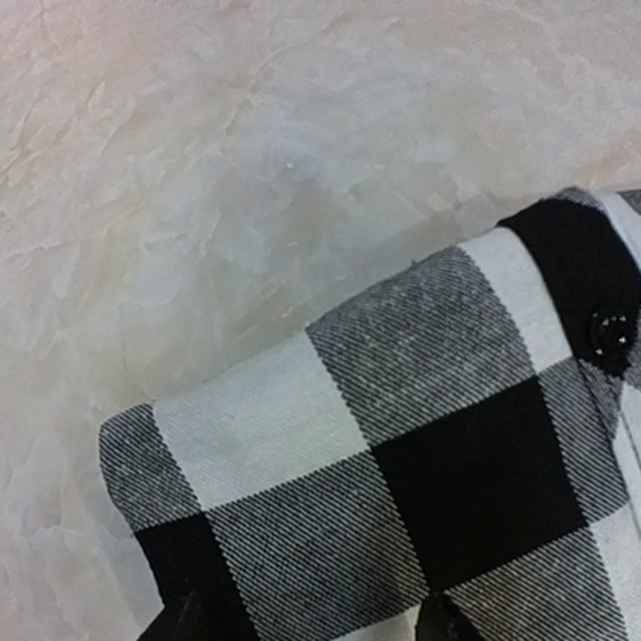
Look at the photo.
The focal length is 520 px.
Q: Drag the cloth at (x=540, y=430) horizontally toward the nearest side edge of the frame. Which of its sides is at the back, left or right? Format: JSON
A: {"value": "left"}
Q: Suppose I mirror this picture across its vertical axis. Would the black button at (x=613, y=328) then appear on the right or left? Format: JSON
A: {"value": "left"}
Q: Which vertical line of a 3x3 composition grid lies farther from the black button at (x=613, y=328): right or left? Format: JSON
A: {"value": "left"}
